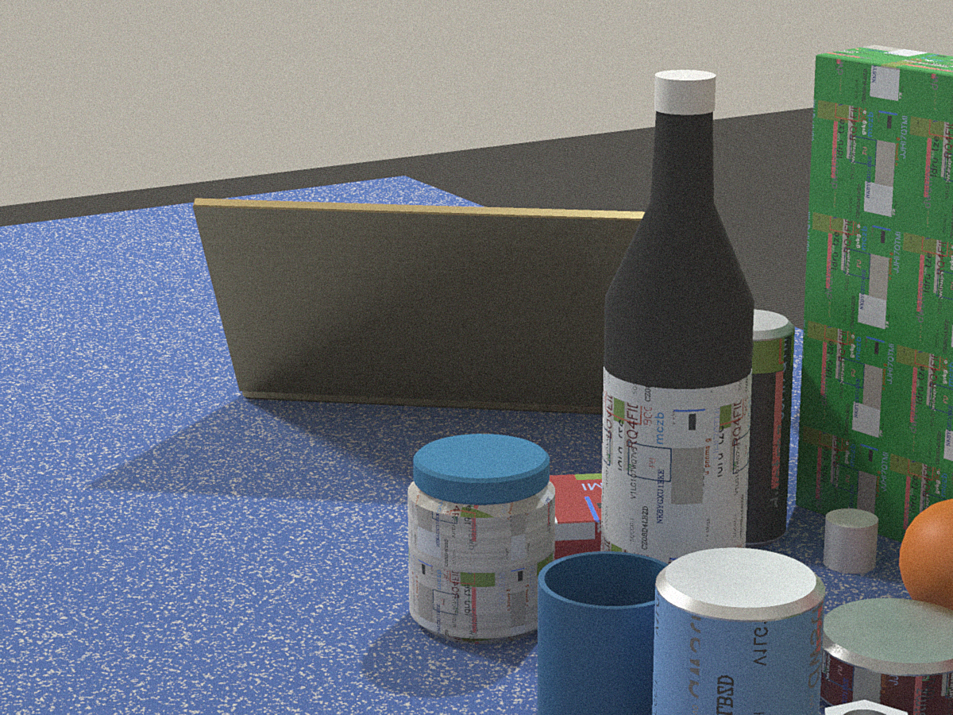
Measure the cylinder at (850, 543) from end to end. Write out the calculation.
Real size ~ 3.7 cm
Edge pixels: (849, 573), (852, 509)
Apparent size = sqrt((852 - 849)**2 + (573 - 509)**2) = 64 px
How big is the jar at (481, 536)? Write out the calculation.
Real size ~ 11.5 cm
Edge pixels: (481, 434), (481, 643)
Apparent size = 643 - 434 = 209 px
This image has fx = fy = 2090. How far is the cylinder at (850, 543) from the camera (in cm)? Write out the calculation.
Distance = focal length * real size / apparent size = 2090 * 3.7 / 64 = 120.8 cm
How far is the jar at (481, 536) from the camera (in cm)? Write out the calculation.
Distance = focal length * real size / apparent size = 2090 * 11.5 / 209 = 115.0 cm
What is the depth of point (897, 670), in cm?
100.7
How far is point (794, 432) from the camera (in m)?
1.43
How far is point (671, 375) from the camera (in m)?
1.04
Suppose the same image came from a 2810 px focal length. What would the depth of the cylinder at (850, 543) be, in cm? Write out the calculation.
Distance = focal length * real size / apparent size = 2810 * 3.7 / 64 = 162.5 cm
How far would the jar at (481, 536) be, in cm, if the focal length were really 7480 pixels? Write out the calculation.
Distance = focal length * real size / apparent size = 7480 * 11.5 / 209 = 411.6 cm
